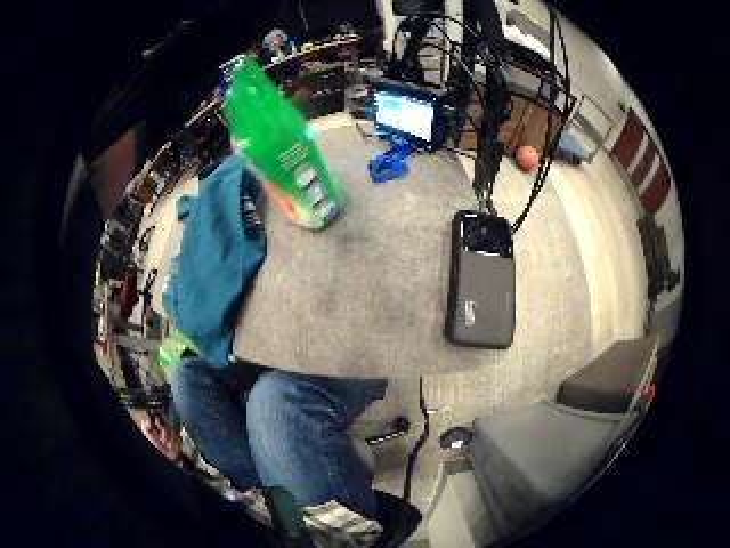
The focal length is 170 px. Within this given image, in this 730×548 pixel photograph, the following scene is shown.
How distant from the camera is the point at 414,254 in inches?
7.63

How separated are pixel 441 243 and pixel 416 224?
38 mm

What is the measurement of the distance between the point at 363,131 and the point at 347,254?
264 millimetres

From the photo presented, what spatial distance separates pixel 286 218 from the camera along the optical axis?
0.743 ft

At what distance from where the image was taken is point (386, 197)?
0.728 ft

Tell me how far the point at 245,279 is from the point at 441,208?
262 millimetres

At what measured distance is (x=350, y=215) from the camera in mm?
217

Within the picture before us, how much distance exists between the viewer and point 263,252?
0.664 ft

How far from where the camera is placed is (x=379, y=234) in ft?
0.676

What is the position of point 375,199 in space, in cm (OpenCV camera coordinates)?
(0.6, -8.6, 22.2)

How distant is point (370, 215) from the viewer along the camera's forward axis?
21.5 centimetres

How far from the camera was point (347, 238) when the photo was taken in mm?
207

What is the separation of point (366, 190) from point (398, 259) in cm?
10.8

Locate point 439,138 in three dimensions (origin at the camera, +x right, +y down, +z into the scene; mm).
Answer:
(124, -228, 254)

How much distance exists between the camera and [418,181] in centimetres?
22.7

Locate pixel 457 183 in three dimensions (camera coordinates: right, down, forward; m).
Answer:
(0.128, -0.118, 0.222)

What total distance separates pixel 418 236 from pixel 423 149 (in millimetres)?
177

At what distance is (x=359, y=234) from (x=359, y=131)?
24.0 centimetres
